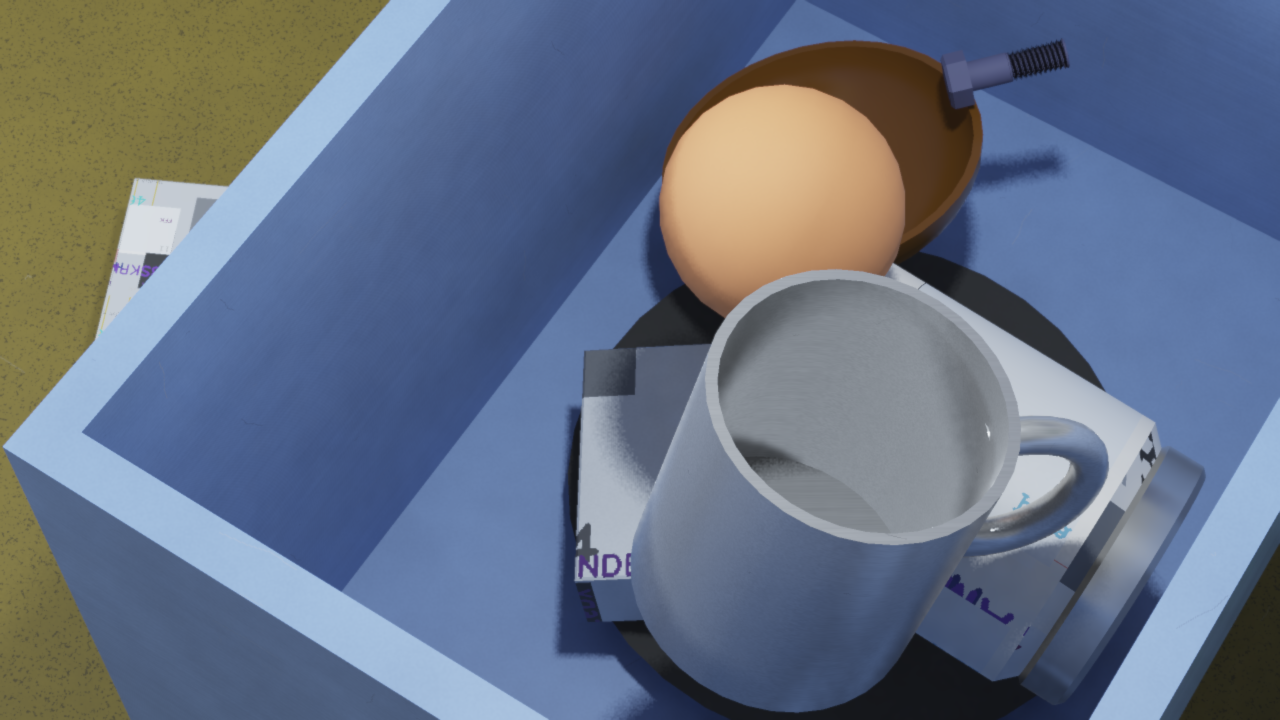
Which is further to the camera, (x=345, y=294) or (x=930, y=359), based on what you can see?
(x=345, y=294)

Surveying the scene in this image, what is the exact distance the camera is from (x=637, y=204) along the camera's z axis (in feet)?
2.891

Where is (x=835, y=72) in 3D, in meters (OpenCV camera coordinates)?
(0.066, -0.097, 0.845)

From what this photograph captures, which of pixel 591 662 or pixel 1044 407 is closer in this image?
pixel 1044 407

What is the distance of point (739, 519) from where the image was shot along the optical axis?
1.938ft

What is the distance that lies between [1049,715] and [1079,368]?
11.9 centimetres

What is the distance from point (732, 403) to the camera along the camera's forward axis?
655 millimetres

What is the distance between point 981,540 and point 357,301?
0.185m

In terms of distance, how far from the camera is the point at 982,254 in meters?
0.873

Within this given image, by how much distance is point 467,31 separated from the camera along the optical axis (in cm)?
67.5

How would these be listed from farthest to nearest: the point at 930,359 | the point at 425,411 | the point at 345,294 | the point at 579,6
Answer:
the point at 425,411
the point at 579,6
the point at 345,294
the point at 930,359

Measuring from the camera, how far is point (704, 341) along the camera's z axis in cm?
84.2

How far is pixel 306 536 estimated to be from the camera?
757 millimetres

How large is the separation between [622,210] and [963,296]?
4.78 inches

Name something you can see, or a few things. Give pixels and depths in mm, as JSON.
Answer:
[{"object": "ball", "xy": [779, 194], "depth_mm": 648}, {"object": "bolt", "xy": [997, 69], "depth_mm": 796}]

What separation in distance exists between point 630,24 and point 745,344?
0.622ft

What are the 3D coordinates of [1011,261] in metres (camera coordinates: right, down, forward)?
(0.129, -0.034, 0.872)

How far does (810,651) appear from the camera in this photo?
620 millimetres
